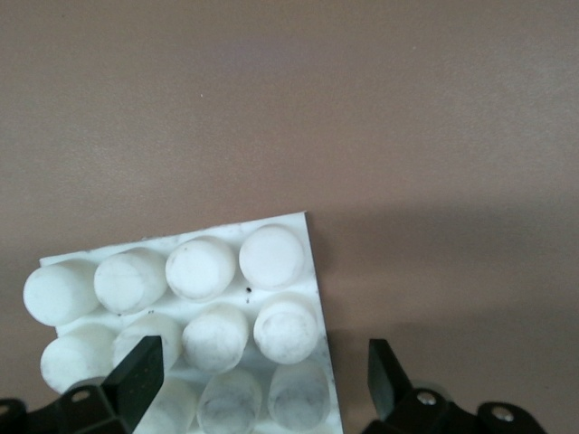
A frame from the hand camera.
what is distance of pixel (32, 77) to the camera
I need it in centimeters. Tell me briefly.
In camera coordinates, pixel (32, 77) has a depth of 16.3 centimeters.

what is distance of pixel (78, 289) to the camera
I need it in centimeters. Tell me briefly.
From the lens, pixel (78, 289) is about 15.3 centimeters away.

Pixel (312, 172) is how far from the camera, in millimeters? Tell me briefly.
Seen from the camera, pixel (312, 172) lies at a depth of 161 millimeters.

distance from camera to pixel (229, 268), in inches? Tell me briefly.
Pixel (229, 268) is at a depth of 6.1 inches.

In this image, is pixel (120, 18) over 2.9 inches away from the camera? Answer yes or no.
Yes

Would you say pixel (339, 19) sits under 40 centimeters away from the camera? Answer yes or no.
Yes

